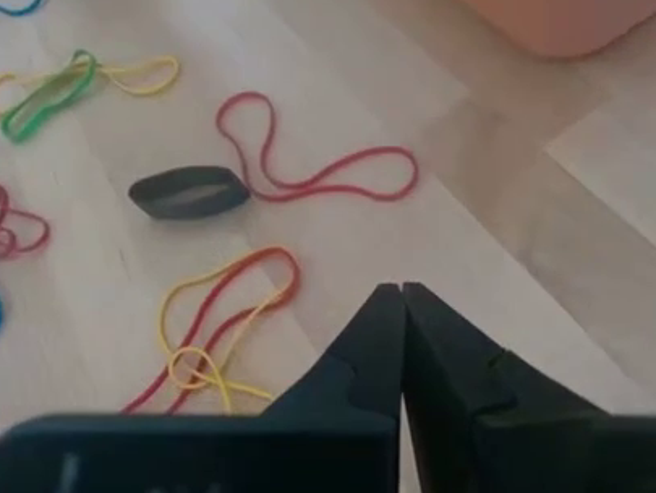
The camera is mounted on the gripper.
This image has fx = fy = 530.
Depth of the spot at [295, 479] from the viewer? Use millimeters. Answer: 36 millimeters.
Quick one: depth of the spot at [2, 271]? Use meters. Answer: 0.291 meters.
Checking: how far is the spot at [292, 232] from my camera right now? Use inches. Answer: 10.2 inches.
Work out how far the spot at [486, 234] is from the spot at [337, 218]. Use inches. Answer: 2.8 inches.
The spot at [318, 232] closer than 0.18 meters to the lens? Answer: No.
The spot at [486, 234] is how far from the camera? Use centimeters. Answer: 23.4 centimeters.
